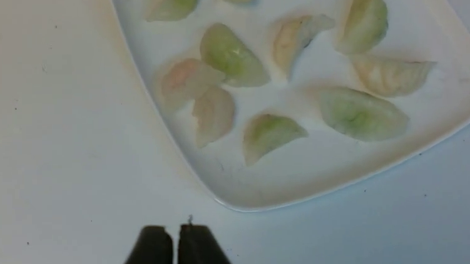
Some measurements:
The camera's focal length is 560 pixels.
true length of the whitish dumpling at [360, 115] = 6.4 cm
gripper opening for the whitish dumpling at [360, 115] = 3.2 cm
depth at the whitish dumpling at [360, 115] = 38.8 cm
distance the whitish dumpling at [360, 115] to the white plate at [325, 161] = 3.9 cm
